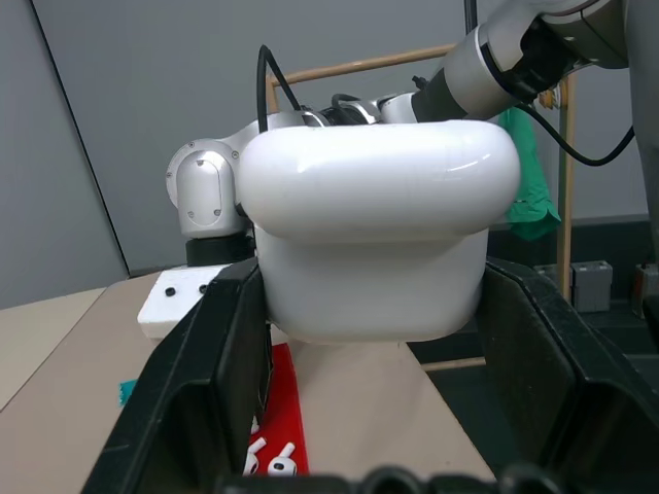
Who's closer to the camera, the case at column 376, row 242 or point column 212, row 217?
That's the case at column 376, row 242.
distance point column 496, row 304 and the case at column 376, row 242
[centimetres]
Close to 3.0 centimetres.
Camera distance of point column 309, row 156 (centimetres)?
Looks like 6.9 centimetres.
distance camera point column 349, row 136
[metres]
Somewhere near 0.072 metres.
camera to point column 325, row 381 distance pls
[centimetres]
Maybe 32.3 centimetres.
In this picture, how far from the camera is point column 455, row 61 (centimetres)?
Somewhere near 30.8 centimetres.
